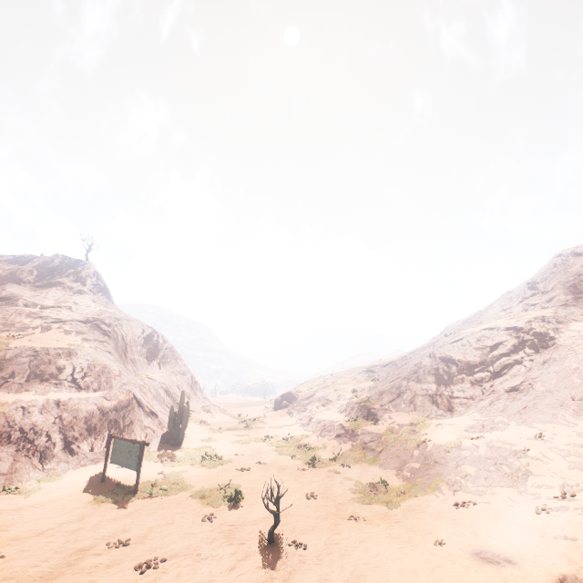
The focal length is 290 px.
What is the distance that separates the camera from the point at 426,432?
1900cm

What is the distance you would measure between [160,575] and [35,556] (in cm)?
409

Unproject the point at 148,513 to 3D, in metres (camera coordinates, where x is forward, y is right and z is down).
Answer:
(11.55, -5.69, 8.79)

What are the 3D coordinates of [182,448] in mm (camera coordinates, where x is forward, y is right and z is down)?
(21562, -8052, 11624)

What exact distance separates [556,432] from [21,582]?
67.1 ft

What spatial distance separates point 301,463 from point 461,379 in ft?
48.9

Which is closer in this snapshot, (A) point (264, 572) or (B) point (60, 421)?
(A) point (264, 572)

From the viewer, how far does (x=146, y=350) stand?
38.7 meters

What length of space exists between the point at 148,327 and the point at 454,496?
1553 inches

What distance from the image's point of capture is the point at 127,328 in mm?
35812

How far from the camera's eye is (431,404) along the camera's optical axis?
24.4 metres

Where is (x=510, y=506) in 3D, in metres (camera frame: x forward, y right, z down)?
(10.44, 7.84, 7.68)

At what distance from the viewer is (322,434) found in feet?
82.9

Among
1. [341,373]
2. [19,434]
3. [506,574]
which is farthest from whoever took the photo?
[341,373]

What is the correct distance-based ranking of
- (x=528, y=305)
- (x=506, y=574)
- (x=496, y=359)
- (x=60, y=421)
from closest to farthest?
(x=506, y=574), (x=60, y=421), (x=496, y=359), (x=528, y=305)

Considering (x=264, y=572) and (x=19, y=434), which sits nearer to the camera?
(x=264, y=572)

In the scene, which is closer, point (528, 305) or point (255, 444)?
point (255, 444)

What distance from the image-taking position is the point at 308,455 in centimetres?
2062

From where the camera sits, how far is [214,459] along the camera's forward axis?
19359mm

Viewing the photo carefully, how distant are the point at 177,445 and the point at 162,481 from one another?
7888 mm

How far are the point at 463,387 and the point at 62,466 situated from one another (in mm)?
27352

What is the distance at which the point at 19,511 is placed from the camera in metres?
11.5

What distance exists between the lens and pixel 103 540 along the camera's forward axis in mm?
9578
